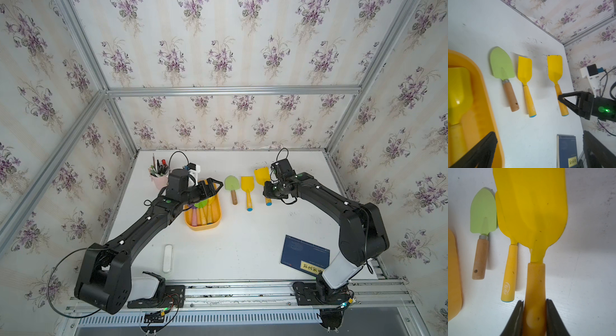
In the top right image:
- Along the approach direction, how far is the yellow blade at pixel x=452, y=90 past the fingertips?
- Approximately 84 millimetres.
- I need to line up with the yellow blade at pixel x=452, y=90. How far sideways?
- Probably 161 millimetres left.
